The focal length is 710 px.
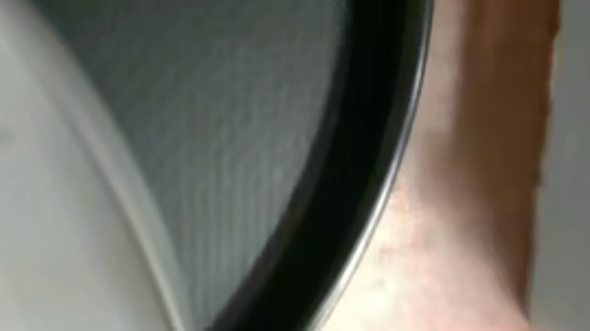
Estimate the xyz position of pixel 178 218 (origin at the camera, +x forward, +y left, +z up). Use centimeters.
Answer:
(22.6, 3.8, -1.7)

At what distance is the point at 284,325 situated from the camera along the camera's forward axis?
243mm

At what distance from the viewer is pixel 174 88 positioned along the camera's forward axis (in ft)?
0.685

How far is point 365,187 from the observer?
238mm

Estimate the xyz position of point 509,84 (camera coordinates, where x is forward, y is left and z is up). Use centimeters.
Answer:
(27.0, -7.7, 3.0)

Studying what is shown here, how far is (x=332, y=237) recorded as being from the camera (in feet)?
0.794

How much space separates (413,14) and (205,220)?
9.2 cm

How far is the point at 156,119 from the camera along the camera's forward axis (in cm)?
21.0

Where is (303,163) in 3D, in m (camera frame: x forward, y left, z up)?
(0.239, -0.002, 0.001)

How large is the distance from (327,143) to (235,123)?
34 mm

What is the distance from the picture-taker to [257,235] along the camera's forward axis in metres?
0.242

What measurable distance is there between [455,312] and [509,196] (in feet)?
0.176

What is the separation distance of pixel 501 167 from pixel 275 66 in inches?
4.35

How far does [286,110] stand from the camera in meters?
0.229

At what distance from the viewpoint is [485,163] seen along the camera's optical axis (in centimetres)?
27.9

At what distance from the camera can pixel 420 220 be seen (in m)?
0.275

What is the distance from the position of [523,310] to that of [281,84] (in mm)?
168
